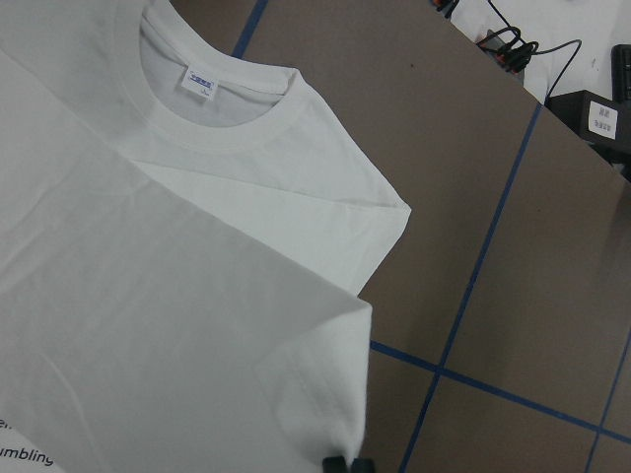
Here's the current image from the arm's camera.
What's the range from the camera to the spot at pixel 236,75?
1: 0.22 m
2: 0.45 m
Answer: 2
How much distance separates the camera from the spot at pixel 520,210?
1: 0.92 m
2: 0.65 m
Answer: 2
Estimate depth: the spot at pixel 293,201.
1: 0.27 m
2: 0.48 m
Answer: 2
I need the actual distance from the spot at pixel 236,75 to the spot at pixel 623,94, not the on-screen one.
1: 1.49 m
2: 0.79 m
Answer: 2
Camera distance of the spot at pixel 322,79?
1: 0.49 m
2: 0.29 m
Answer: 1
